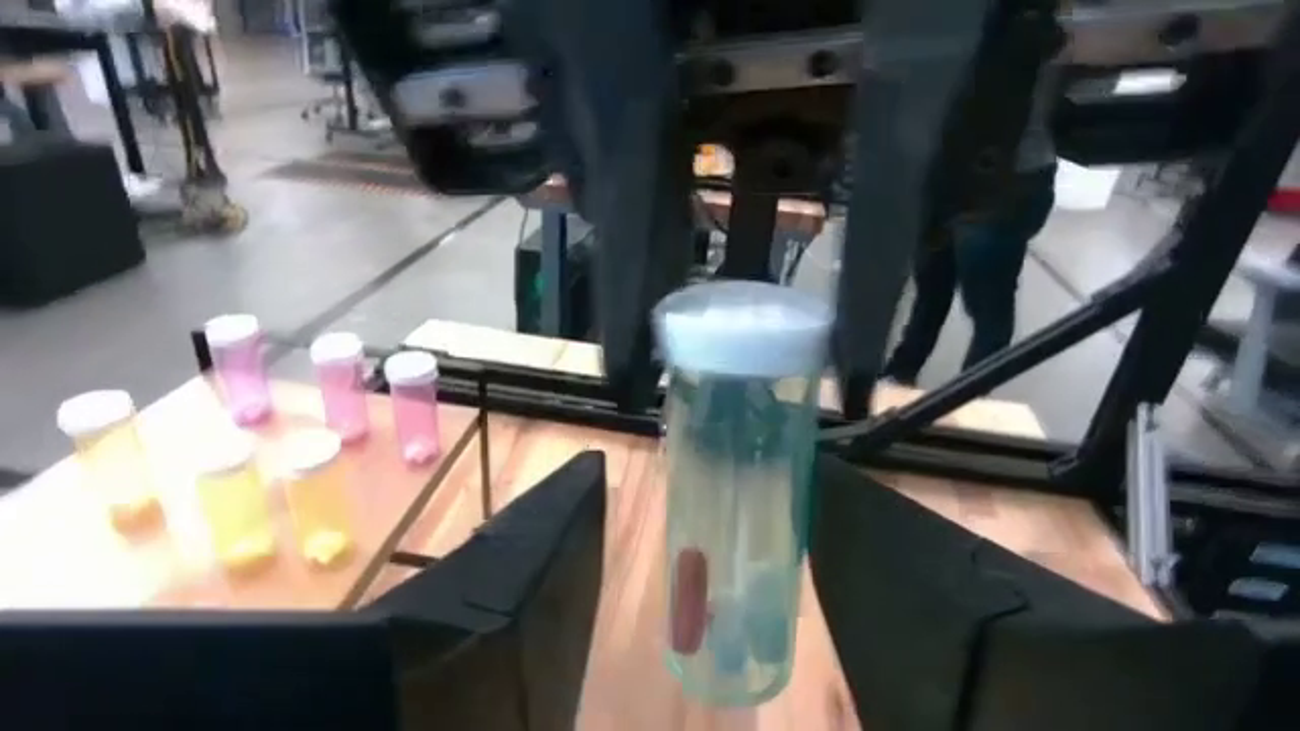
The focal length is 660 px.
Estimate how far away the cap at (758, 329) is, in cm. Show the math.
Actual span ≈ 2.5 cm
Edges: (656, 323), (828, 334)
Span in the image = √((828 − 656)² + (334 − 323)²) = 172 px
Depth = focal length × actual span / span in the image = 660 × 2.5 / 172 = 9.6 cm
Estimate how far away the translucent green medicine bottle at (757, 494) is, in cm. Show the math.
Actual span ≈ 2.2 cm
Edges: (667, 494), (809, 494)
Span in the image = 809 − 667 = 142 px
Depth = focal length × actual span / span in the image = 660 × 2.2 / 142 = 10.2 cm
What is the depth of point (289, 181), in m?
4.119
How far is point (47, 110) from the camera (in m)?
2.840
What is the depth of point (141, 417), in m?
0.393
